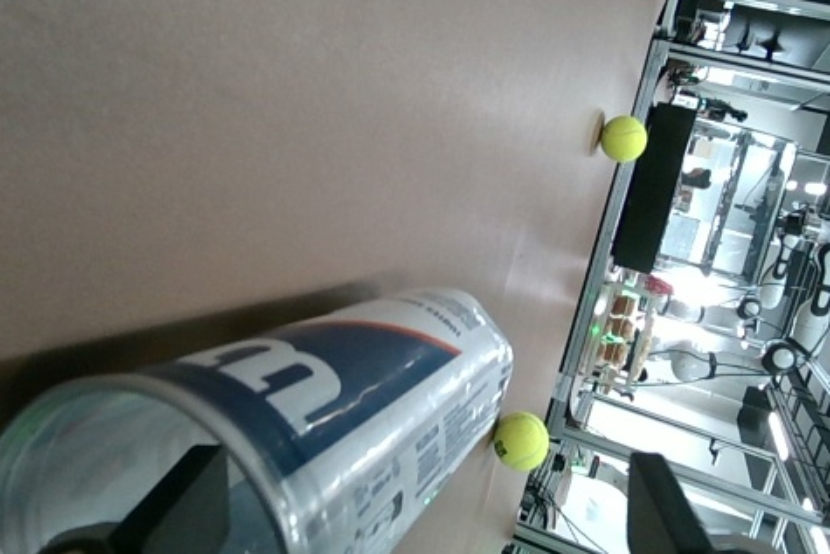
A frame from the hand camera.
Q1. Work out how far the gripper fingertips are from the can. Report lengths in cm. A rough figure will do. Write numbers in words.
A1. Three centimetres.

